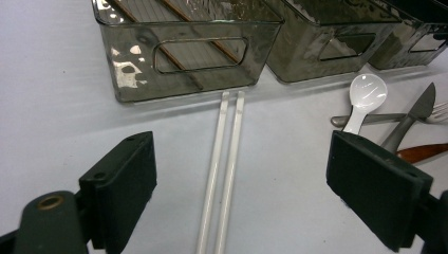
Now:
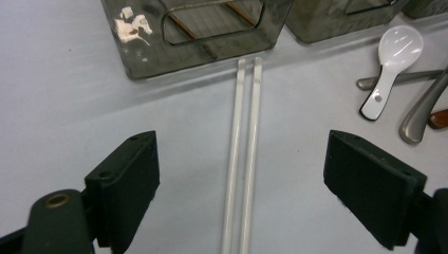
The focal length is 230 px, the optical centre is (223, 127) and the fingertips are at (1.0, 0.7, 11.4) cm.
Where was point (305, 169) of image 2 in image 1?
[282, 197]
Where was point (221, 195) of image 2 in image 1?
[196, 218]
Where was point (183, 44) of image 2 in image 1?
[172, 74]
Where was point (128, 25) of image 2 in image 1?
[122, 53]
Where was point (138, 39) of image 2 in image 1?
[131, 66]
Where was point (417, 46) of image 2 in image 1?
[382, 91]
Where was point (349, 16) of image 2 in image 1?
[322, 62]
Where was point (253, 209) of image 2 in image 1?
[227, 233]
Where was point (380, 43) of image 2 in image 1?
[351, 87]
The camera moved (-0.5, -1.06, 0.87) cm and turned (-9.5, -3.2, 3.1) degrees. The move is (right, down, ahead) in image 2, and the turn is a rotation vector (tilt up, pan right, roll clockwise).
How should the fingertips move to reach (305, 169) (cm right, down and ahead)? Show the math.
Same point in image 1: (282, 197)
Lens distortion: small
Without the rotation = (282, 197) rotated by (9.5, 3.2, -3.1) degrees = (296, 154)
Parallax in y = 154 − 169 = -15 px
Pixels from centre = 154 − 127 = 27 px
Depth = (focal length × move down − pixels from centre × move ahead) ÷ parallax = (230 × (-1.06) − 27 × 0.87) ÷ (-15) = (-243.8 − 23.49) ÷ (-15) = -267.29 ÷ (-15) = 17.8 cm
Right of the camera = (x − centre x) × depth ÷ focal length = (305 − 223) × 17.8 ÷ 230 = 6.3 cm
Down from the camera = (y − centre y) × depth ÷ focal length = (169 − 127) × 17.8 ÷ 230 = 3.3 cm
From the fingertips = (right, down, depth) − fingertips = (6.3, 3.3, 17.8) − (1.0, 0.7, 11.4) = (5.3, 2.6, 6.4) cm
Between the fingers? no
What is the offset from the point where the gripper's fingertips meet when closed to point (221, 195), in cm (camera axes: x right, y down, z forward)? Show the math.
Same point in image 1: (196, 218)
Lens distortion: small
Without the rotation = (196, 218) rotated by (9.5, 3.2, -3.1) degrees = (214, 177)
Parallax in y = 177 − 195 = -18 px
Pixels from centre = 177 − 127 = 50 px
Depth = (focal length × move down − pixels from centre × move ahead) ÷ parallax = (230 × (-1.06) − 50 × 0.87) ÷ (-18) = (-243.8 − 43.5) ÷ (-18) = -287.3 ÷ (-18) = 16.0 cm
Right of the camera = (x − centre x) × depth ÷ focal length = (221 − 223) × 16.0 ÷ 230 = -0.1 cm
Down from the camera = (y − centre y) × depth ÷ focal length = (195 − 127) × 16.0 ÷ 230 = 4.7 cm
From the fingertips = (right, down, depth) − fingertips = (-0.1, 4.7, 16.0) − (1.0, 0.7, 11.4) = (-1.1, 4.0, 4.6) cm
Between the fingers? no
